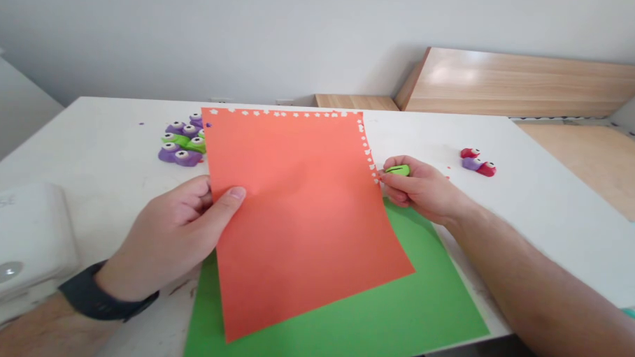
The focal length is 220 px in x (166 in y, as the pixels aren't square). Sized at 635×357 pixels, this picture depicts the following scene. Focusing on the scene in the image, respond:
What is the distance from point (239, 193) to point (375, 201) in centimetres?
17.8

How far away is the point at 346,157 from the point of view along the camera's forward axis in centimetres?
30.1

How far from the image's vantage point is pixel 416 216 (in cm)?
33.0

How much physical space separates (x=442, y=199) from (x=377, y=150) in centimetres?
20.9

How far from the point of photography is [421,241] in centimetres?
31.4

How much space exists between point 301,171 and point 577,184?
54.9 cm

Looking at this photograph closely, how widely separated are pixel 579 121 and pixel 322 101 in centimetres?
178.3

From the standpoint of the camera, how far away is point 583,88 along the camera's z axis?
1.041 m

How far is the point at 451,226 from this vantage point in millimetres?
278

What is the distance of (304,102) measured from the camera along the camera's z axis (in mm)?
990

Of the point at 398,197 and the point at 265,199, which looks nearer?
the point at 265,199

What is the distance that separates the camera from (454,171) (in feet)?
1.328

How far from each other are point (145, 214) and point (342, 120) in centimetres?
25.3

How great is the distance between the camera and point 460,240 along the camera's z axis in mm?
279

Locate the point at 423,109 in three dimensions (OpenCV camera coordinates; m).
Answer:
(0.530, -0.457, 0.991)

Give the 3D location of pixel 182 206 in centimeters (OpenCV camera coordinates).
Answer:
(-11.8, 3.1, 21.3)

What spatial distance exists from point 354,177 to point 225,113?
0.190 meters

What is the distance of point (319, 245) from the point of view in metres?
0.269

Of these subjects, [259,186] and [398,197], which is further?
[398,197]

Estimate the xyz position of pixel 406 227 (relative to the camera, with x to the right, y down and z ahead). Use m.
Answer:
(0.129, 0.091, 0.320)
